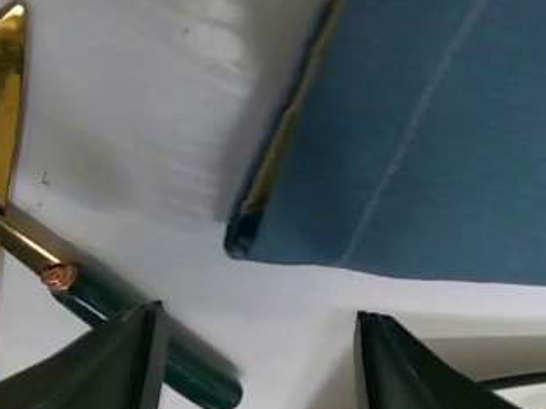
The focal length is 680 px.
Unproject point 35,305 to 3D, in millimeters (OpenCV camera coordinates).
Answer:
(-61, 26, 175)

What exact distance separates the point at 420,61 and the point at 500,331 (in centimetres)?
12.9

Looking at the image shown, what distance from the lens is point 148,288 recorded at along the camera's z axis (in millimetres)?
179

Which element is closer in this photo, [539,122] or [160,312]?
[539,122]

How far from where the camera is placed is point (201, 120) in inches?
5.59

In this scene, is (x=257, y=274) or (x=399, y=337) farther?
(x=257, y=274)

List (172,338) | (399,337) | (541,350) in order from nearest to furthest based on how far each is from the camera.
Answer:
(399,337) → (172,338) → (541,350)

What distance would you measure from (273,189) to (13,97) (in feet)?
0.182

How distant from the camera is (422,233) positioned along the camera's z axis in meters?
0.168

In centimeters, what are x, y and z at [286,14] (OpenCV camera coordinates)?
(0.3, -3.5, 12.8)

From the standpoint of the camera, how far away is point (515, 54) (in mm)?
135

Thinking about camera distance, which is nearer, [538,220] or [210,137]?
[210,137]

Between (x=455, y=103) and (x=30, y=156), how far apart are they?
0.088m

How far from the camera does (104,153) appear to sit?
144 millimetres

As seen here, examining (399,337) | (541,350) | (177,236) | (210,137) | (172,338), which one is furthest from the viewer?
(541,350)

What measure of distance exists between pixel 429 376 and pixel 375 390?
0.033m

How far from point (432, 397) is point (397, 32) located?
0.069 m

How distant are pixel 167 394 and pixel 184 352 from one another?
0.032 m

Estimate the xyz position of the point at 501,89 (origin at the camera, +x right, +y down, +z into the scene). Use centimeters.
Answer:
(4.7, -2.4, 14.1)

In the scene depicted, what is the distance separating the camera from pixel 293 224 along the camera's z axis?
6.15 inches

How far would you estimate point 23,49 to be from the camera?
123 mm

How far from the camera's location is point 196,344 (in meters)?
0.202

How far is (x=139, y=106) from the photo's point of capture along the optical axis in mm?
137
